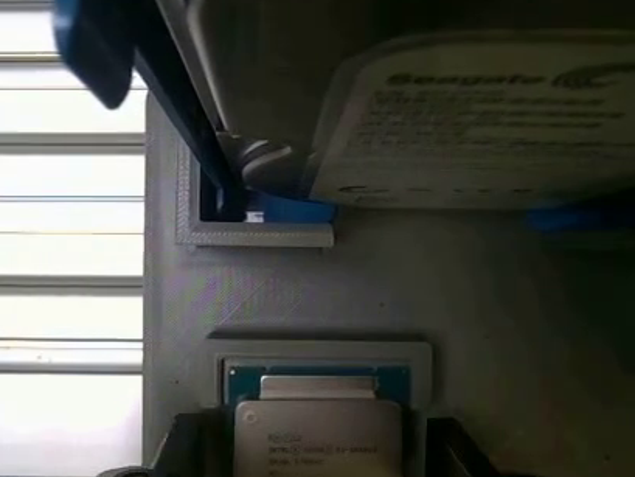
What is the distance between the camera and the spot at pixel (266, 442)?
149 millimeters.
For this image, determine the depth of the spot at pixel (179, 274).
161 millimeters.
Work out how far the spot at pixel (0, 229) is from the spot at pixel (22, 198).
11 millimeters.
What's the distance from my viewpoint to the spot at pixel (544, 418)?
168 millimeters.
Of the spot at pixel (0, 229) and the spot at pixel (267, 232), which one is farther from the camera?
The spot at pixel (0, 229).
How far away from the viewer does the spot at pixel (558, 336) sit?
168 millimeters.
